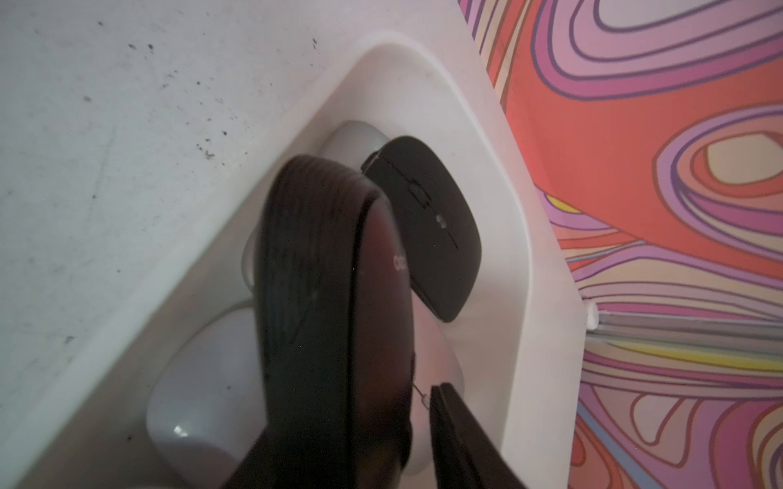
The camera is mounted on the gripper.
> From where this photo was taken, how far away is the dark mouse located at (439,231)?
14.3 centimeters
> How far above or below the gripper's pointing line is the dark mouse located at (439,231) in the wrist camera image?
up: 2.9 centimeters
> How far must I translate sideways so my jaws align with the dark mouse located at (439,231)?
right: 3.0 centimeters
